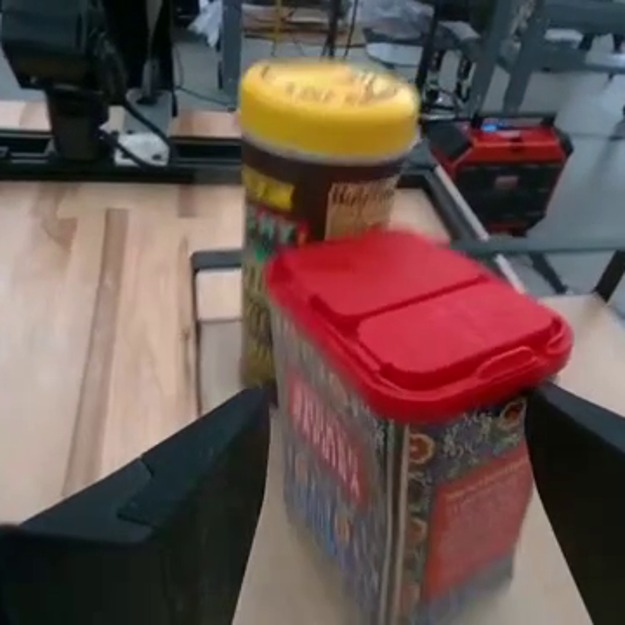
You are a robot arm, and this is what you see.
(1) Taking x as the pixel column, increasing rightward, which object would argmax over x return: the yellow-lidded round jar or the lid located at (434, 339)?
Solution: the lid
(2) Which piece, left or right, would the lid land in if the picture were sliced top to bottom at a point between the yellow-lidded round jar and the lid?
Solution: right
